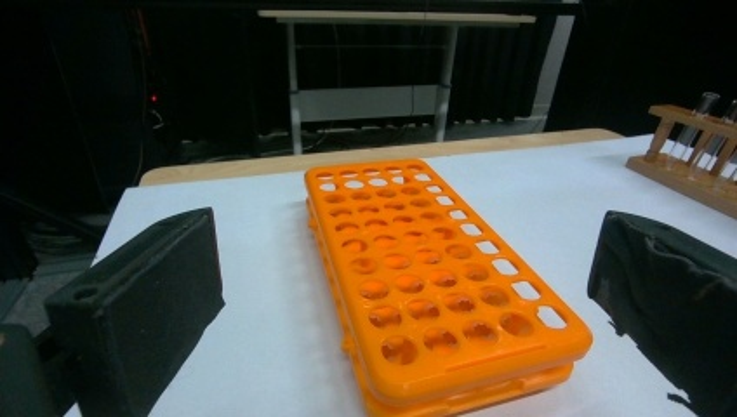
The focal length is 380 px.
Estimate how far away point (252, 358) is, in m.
0.235
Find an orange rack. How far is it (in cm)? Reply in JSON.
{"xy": [464, 336], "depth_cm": 19.5}
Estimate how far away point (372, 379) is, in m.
0.175
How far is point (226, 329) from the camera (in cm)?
25.3
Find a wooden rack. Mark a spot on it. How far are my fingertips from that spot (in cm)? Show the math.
Where the fingertips would meet: pixel (403, 231), depth ≈ 11.2 cm
Wooden rack: pixel (671, 172), depth ≈ 47.3 cm
Ahead = object depth - fingertip depth = 47.3 - 11.2 = 36.1 cm
Right of the fingertips ≈ 37.5 cm
Down from the fingertips ≈ -5.2 cm
Total distance = √(ahead² + right² + down²) = √(36.1² + 37.5² + (-5.2)²) = 52.3 cm
